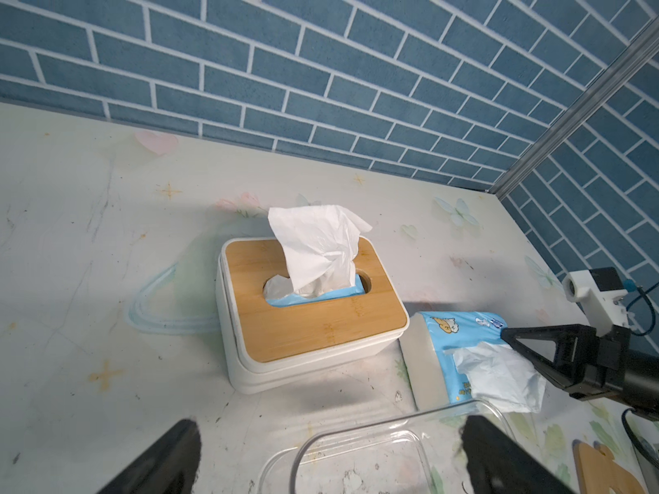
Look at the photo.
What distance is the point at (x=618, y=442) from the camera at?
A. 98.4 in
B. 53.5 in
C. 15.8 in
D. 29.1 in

C. 15.8 in

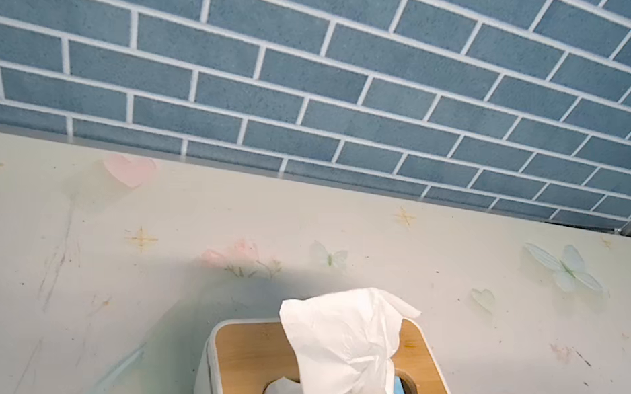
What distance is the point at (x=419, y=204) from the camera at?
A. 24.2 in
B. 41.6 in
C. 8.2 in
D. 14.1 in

A. 24.2 in

